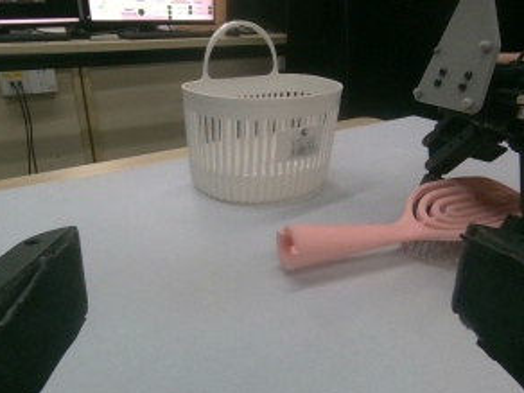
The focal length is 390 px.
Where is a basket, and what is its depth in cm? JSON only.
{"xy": [259, 119], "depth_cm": 32.4}
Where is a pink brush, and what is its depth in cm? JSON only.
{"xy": [449, 203], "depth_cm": 29.9}
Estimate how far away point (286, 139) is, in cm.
33.7
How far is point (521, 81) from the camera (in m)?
0.234
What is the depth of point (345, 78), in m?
1.443
